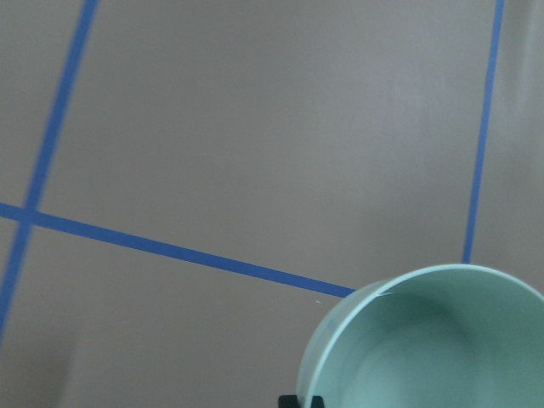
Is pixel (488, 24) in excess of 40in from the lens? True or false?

false

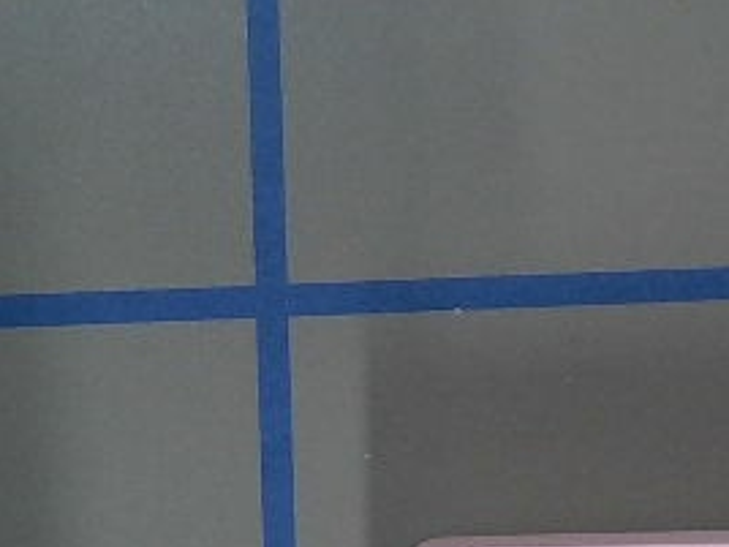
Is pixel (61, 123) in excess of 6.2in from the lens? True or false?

true

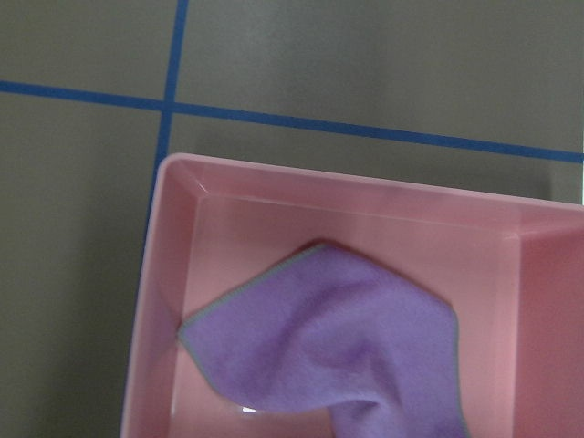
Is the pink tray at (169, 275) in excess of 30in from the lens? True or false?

false

